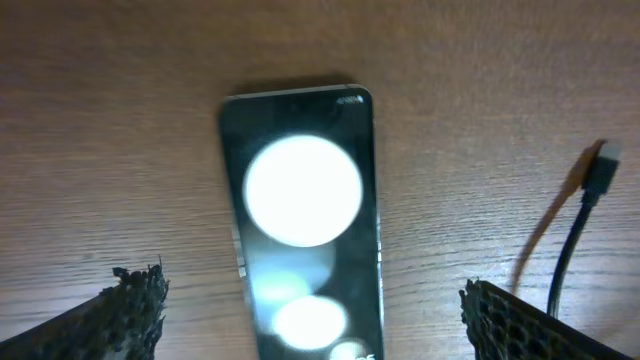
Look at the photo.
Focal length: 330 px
1. Distance from the end of the fingers to the phone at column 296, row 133, please.
a: 0.120 m
b: 0.078 m
b: 0.078 m
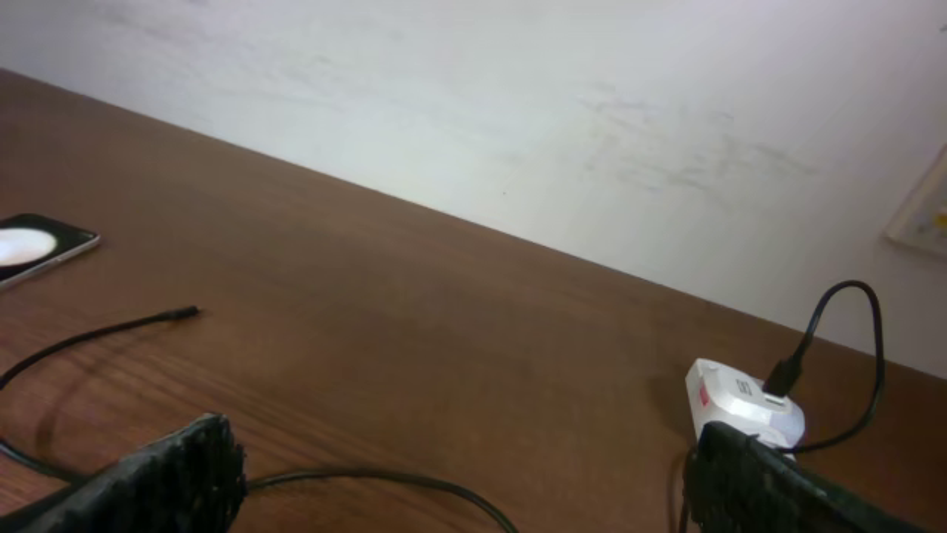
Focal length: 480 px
2. Distance from the end of the fingers to the white adapter at column 728, row 397, please.
a: 0.309 m
b: 0.542 m
a: 0.309 m
